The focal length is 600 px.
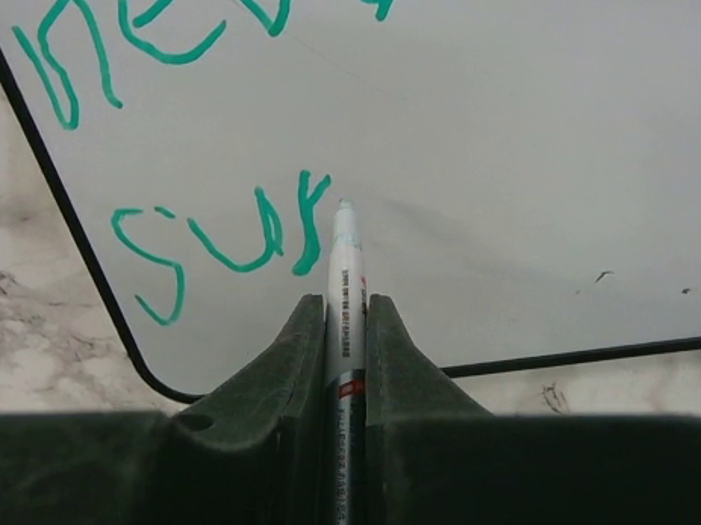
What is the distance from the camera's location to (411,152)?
0.21m

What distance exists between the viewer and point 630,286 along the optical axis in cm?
21.7

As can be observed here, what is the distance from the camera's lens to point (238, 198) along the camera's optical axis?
22.1 cm

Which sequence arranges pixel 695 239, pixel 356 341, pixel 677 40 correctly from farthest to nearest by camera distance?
pixel 695 239 → pixel 677 40 → pixel 356 341

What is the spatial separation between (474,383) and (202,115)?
0.520ft

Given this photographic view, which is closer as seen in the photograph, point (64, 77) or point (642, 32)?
point (642, 32)

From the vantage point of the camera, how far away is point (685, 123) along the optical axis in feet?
0.62

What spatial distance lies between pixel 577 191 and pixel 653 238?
0.03m

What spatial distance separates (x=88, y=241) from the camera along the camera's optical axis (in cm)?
23.6

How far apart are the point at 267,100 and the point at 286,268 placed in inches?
2.53

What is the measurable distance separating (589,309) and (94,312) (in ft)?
0.80

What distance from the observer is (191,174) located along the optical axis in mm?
220

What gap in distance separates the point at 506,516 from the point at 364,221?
19.0 cm

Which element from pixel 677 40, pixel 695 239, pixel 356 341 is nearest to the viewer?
pixel 356 341

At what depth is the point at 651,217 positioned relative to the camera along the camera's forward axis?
0.20 m

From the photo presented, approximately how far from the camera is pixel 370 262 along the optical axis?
225 mm

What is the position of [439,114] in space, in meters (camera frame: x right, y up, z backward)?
(0.030, 0.050, -0.199)

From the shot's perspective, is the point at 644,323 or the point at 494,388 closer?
the point at 644,323

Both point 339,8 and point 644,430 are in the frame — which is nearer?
point 644,430

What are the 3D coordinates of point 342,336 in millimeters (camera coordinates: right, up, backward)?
(-1, -15, -125)

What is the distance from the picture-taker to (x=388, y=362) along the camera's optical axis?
0.10 meters

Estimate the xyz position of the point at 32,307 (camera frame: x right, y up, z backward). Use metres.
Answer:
(-0.170, -0.024, -0.325)
